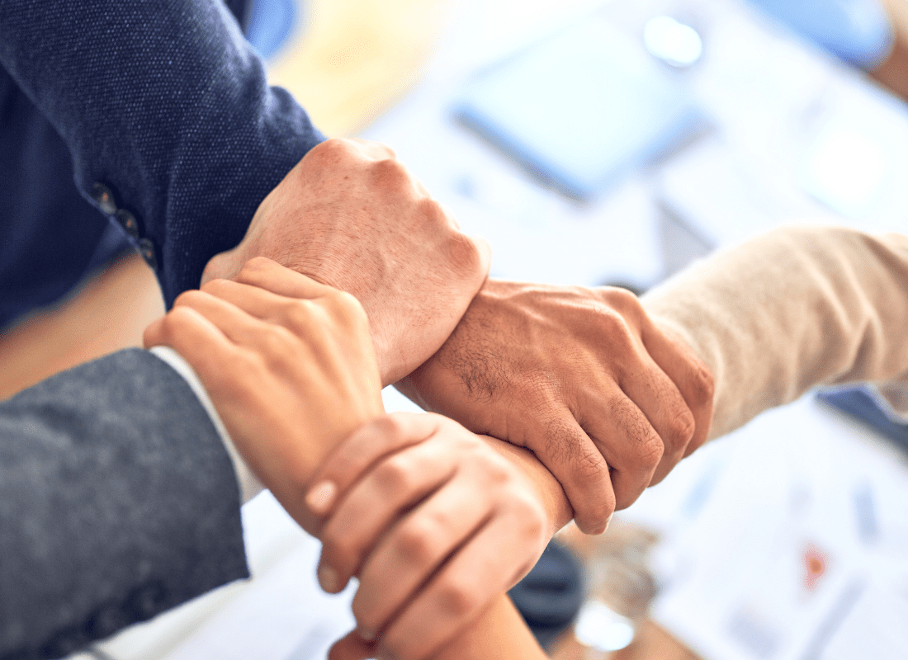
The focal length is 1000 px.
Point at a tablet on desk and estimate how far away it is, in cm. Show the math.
Pixel: (579, 108)
Edges: (456, 108), (697, 110)
Span in the image = √((697 - 456)² + (110 - 108)²) = 241 px
Real span ≈ 23.0 cm
Depth = focal length · real span / span in the image = 1000 · 23.0 / 241 = 95.4 cm
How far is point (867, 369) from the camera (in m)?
0.64
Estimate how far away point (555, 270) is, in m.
0.84
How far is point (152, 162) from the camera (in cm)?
54.3
